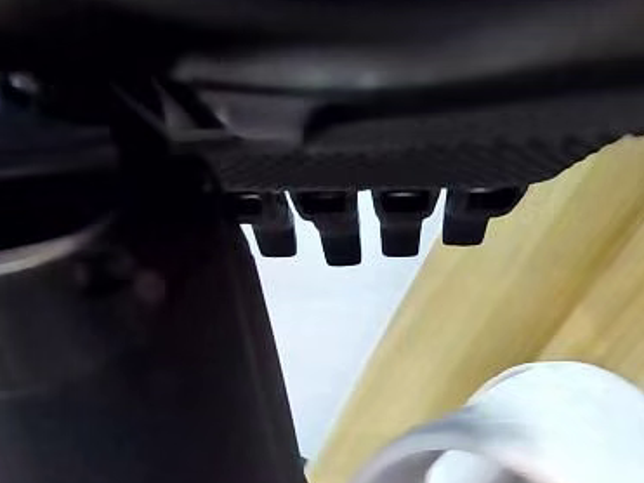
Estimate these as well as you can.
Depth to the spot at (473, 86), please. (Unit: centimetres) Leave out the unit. 5.7
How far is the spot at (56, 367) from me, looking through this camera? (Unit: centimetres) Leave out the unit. 5.1
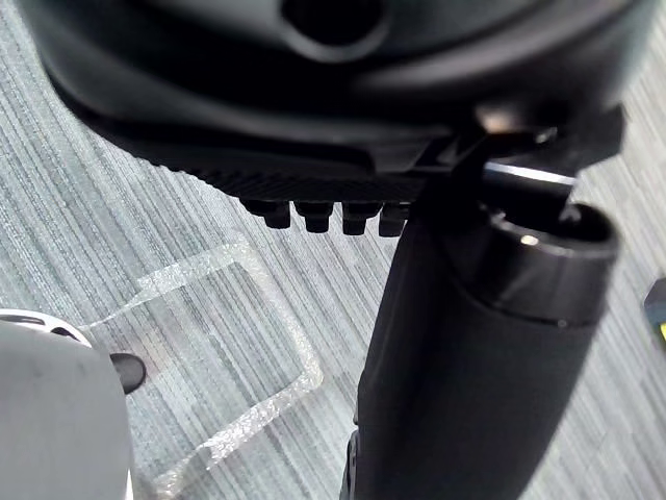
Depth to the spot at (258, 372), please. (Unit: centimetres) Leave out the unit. 55.9
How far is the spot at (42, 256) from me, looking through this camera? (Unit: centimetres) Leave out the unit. 46.8
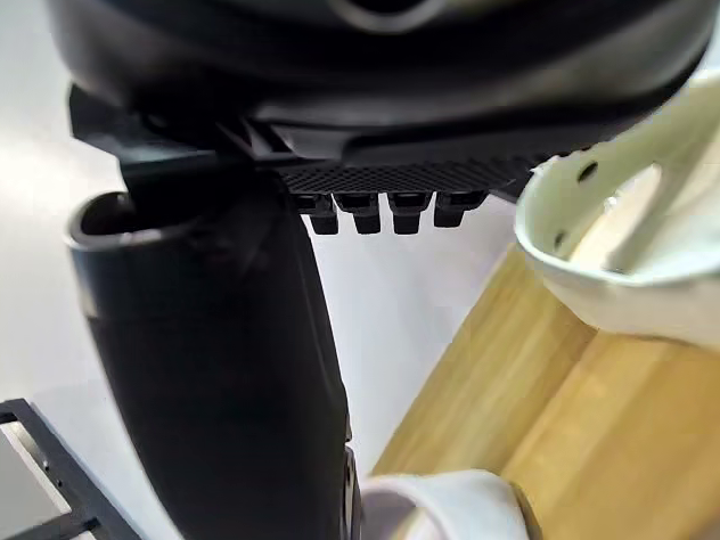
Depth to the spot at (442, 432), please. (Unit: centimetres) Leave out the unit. 20.1
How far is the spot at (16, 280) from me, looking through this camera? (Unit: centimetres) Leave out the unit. 57.0
